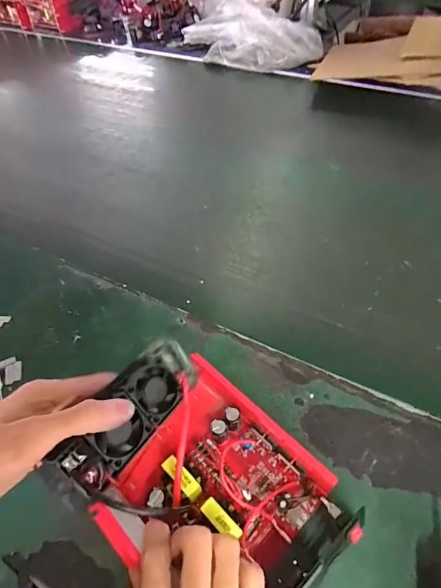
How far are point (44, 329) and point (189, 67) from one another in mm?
927

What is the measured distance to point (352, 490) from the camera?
0.312 meters

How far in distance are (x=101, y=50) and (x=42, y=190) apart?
2.330 feet

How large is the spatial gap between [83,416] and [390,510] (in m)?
0.266

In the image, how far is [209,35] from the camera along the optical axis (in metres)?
1.110

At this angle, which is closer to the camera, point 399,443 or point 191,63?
point 399,443

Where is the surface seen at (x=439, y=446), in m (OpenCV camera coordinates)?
(0.207, 0.144, 0.327)

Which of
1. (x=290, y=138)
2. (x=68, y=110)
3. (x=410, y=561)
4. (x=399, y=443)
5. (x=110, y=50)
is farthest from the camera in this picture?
(x=110, y=50)

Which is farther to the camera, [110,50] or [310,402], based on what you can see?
[110,50]

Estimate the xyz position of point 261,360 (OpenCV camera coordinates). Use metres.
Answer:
(0.047, 0.076, 0.404)

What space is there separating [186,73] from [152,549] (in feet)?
3.645

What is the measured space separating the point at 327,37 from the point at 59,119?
90.8 cm

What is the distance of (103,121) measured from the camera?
2.906 ft

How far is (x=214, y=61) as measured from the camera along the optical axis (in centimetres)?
105.0

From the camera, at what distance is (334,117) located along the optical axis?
84.6 cm

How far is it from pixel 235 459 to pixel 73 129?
2.842 feet

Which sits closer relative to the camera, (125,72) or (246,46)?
(246,46)

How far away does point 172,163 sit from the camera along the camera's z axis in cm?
72.1

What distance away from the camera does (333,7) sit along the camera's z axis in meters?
1.300

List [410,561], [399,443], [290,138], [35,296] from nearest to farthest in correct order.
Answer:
[410,561]
[399,443]
[35,296]
[290,138]

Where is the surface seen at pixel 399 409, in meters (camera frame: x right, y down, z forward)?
(0.182, 0.117, 0.354)

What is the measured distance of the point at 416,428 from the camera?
0.338 meters

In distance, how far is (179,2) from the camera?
1.276 metres
